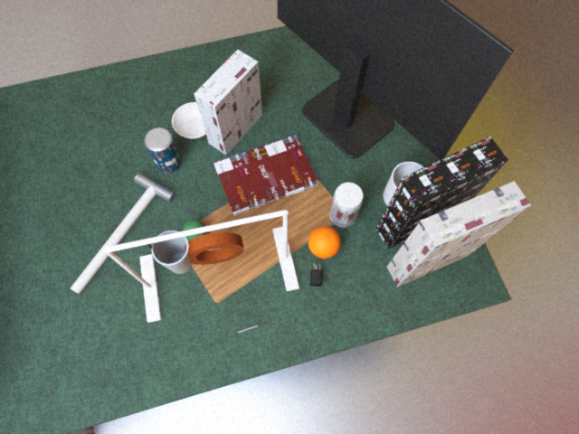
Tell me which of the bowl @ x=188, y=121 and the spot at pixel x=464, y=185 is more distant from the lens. The bowl @ x=188, y=121.
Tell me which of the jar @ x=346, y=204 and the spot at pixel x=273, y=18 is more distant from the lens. The spot at pixel x=273, y=18.
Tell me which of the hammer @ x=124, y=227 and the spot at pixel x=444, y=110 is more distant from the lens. The hammer @ x=124, y=227.
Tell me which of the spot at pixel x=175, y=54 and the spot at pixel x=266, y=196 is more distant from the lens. The spot at pixel x=175, y=54.
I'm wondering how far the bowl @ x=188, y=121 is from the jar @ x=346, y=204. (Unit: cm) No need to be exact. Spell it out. Fifty-two centimetres.
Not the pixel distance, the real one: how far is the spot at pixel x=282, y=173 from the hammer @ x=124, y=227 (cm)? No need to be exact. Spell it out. Forty-two centimetres.
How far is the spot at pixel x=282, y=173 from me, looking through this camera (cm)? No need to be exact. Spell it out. One hundred twenty centimetres.
